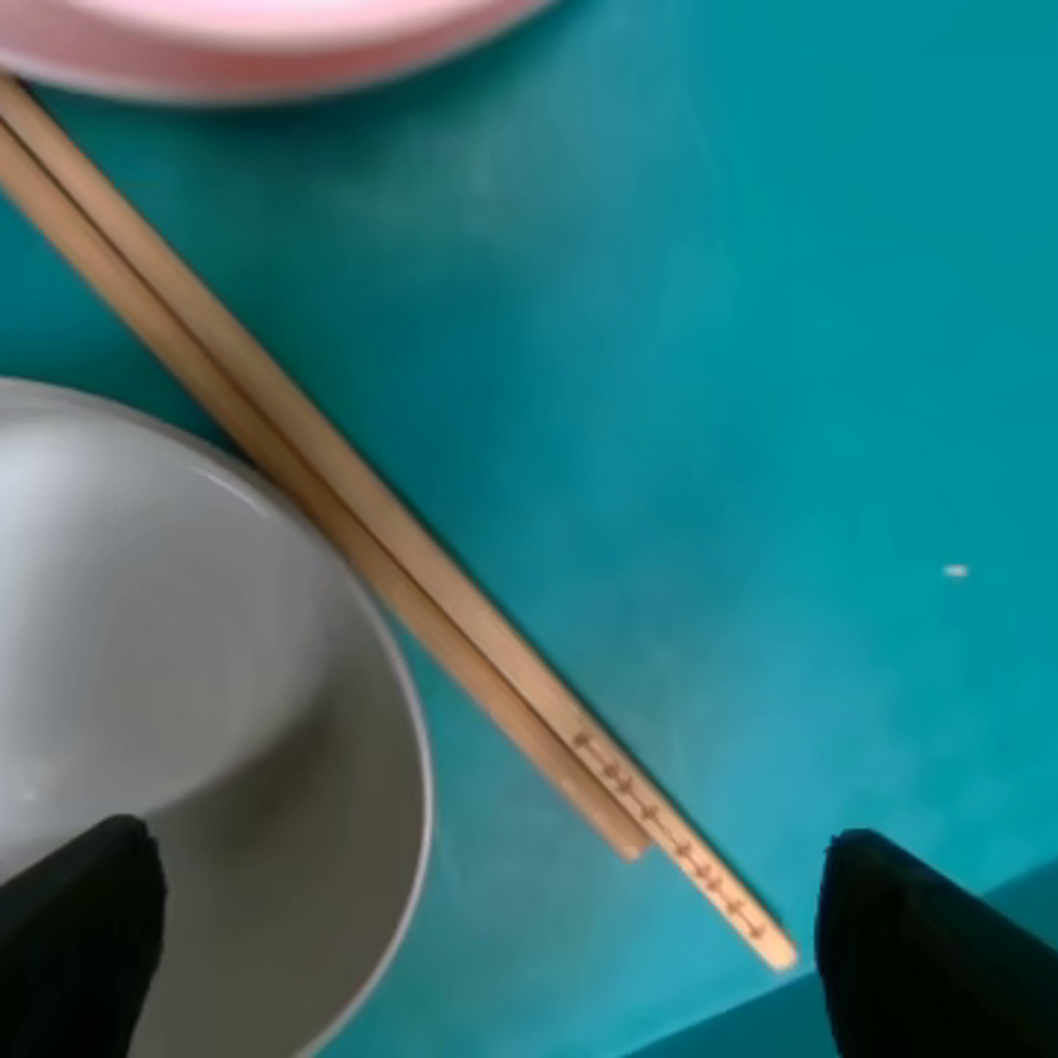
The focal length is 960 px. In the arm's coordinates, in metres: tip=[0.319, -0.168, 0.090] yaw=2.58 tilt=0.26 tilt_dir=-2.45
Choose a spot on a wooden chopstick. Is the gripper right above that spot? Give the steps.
Wooden chopstick: pixel (351, 501)
Spot straight below the gripper: (451, 614)
Gap right in the picture ≈ -0.018 m
Gap up in the picture ≈ 0.022 m
Picture right, in the arm's axes = (cos(yaw), sin(yaw)) = (cos(2.58), sin(2.58)) = (-0.846, 0.533)
Picture up, in the arm's axes = (-sin(yaw), cos(yaw)) = (-0.533, -0.846)
Move = gap right × picture right + gap up × picture up = -0.018 × (-0.846, 0.533) + 0.022 × (-0.533, -0.846) = (0.004, -0.028) m
New position = tip + move = (0.319, -0.168) + (0.004, -0.028) = (0.323, -0.196) m
Length of the move = √(0.004² + (-0.028)²) = 0.028 m
Lined up (within 0.02 m)? 0.028 ≥ 0.02, so no
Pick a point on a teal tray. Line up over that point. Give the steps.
Teal tray: pixel (833, 321)
Spot straight below the gripper: (451, 614)
Gap right in the picture ≈ 0.071 m
Gap up in the picture ≈ 0.054 m
Picture right, in the arm's axes = (cos(yaw), sin(yaw)) = (cos(2.58), sin(2.58)) = (-0.846, 0.533)
Picture up, in the arm's axes = (-sin(yaw), cos(yaw)) = (-0.533, -0.846)
Move = gap right × picture right + gap up × picture up = 0.071 × (-0.846, 0.533) + 0.054 × (-0.533, -0.846) = (-0.089, -0.008) m
New position = tip + move = (0.319, -0.168) + (-0.089, -0.008) = (0.230, -0.176) m
Length of the move = √((-0.089)² + (-0.008)²) = 0.089 m
Lined up already (within 0.02 m)? 0.089 ≥ 0.02, so no
